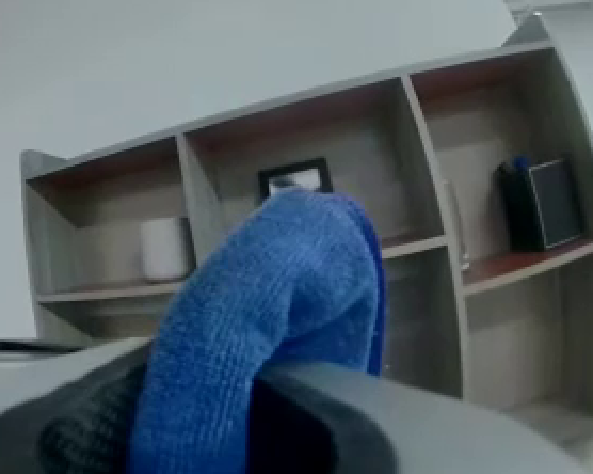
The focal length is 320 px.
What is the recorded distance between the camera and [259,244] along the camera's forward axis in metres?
0.09

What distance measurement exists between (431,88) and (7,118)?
0.99m

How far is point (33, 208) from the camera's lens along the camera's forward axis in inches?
16.97

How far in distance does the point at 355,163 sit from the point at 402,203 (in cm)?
9.8

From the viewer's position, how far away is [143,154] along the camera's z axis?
45.0 centimetres

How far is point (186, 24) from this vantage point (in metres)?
0.56

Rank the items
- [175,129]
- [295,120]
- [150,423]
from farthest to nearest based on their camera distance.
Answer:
[295,120] → [175,129] → [150,423]

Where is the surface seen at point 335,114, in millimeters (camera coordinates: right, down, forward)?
(67, -186, 487)

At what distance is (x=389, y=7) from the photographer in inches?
21.37

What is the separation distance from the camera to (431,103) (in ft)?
1.72

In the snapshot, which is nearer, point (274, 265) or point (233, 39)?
point (274, 265)

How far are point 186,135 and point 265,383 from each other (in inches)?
15.54

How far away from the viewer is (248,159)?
54.0cm

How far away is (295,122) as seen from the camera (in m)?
0.48

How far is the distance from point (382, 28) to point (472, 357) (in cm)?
59.2

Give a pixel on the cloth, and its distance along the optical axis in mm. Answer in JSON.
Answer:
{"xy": [259, 299], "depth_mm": 84}

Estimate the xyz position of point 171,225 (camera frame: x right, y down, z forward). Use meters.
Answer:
(-0.181, -0.014, 0.447)

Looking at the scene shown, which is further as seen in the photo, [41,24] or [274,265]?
[41,24]
